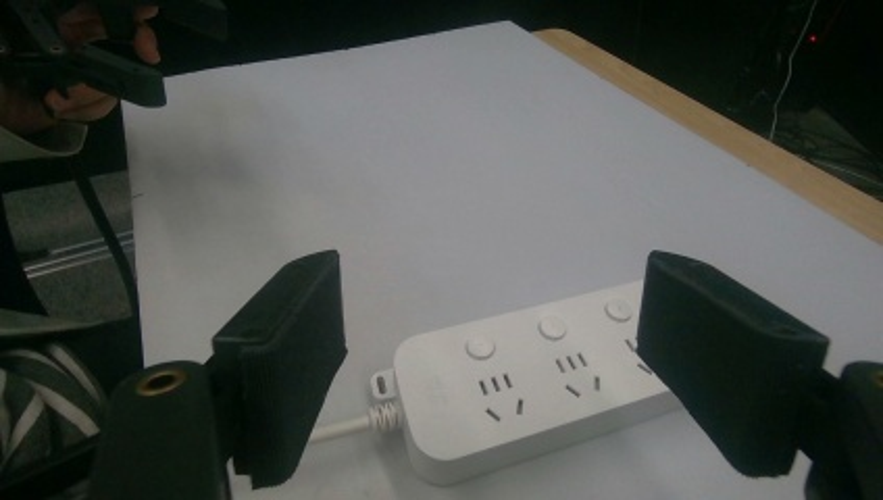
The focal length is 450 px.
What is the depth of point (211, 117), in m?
0.442
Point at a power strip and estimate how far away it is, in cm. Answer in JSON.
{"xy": [525, 380], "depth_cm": 22.6}
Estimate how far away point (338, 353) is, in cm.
9.4
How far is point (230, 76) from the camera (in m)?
0.506
